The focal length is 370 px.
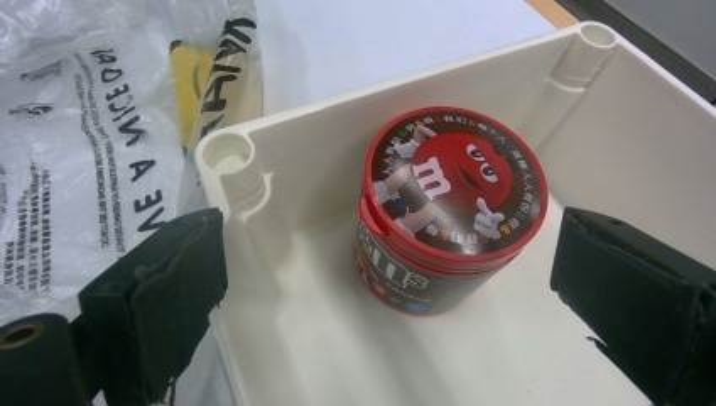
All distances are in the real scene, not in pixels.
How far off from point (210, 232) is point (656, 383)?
89 millimetres

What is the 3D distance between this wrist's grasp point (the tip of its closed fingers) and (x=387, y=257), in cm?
2.5

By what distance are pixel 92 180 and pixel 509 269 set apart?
9.02 inches

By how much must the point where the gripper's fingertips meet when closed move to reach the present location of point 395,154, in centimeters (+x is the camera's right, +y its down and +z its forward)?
(0.5, -2.3, 1.6)

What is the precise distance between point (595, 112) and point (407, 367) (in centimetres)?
15.5

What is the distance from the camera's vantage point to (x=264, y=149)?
133 millimetres

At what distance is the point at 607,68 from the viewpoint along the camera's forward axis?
0.172 m

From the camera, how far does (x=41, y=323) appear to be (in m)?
0.046

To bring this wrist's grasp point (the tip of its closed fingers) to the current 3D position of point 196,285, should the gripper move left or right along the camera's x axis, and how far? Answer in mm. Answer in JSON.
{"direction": "left", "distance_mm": 39}

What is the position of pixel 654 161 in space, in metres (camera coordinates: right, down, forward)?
(0.136, -0.019, 0.167)

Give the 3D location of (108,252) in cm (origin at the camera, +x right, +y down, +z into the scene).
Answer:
(-12.2, 2.5, 18.0)

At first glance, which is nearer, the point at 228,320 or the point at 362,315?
the point at 228,320

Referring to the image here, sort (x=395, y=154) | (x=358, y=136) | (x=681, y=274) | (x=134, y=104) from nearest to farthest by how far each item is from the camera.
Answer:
(x=681, y=274) → (x=395, y=154) → (x=358, y=136) → (x=134, y=104)

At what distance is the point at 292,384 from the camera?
0.512ft

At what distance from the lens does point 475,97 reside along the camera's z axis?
169 millimetres

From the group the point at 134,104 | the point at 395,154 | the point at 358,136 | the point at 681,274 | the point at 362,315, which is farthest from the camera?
the point at 134,104

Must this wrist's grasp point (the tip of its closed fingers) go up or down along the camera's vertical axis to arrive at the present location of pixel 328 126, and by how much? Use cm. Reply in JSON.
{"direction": "up", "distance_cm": 3.5}

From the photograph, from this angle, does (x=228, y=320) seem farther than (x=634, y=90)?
No

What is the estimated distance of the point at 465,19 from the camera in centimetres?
29.9

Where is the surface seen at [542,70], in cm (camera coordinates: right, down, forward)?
(9.0, -6.4, 17.7)

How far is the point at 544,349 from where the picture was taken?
17.2cm

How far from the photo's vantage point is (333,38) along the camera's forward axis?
0.274 m

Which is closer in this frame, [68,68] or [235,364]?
[235,364]

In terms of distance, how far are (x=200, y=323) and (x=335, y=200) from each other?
0.115 metres

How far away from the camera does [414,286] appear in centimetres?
13.9

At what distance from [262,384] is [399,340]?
2.45 inches

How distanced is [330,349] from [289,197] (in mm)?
71
